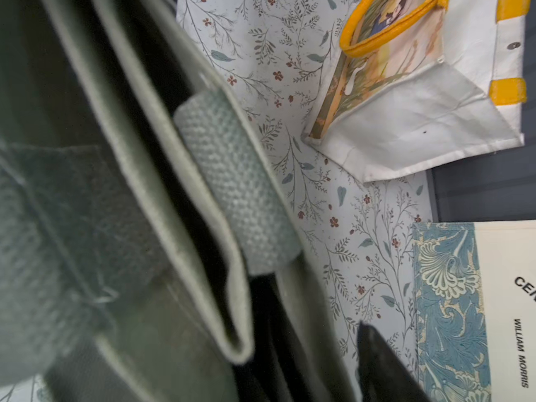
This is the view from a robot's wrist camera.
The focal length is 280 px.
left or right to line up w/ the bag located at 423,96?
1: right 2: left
1
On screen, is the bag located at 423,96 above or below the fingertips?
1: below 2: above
2
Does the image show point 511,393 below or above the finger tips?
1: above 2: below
2
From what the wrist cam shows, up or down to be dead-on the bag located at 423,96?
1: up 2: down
1
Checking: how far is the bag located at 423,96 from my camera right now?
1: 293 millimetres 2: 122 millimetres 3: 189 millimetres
1
